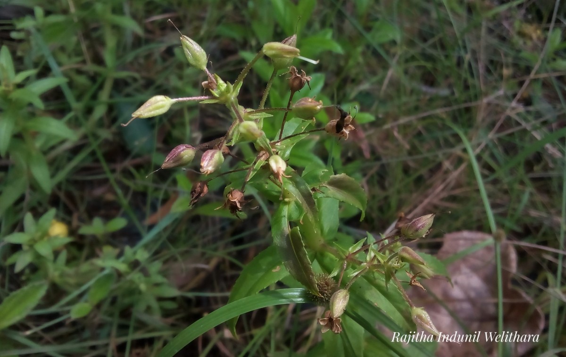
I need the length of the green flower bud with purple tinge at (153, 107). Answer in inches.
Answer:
0.4 inches.
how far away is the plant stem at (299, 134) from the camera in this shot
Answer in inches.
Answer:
5.2 inches.
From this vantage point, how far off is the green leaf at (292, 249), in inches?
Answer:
5.1 inches.
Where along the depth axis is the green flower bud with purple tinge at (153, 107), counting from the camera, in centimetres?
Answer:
12.2 centimetres.
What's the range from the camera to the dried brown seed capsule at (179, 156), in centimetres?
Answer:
12.6 centimetres.
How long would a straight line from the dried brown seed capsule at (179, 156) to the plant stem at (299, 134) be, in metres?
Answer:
0.030 metres.
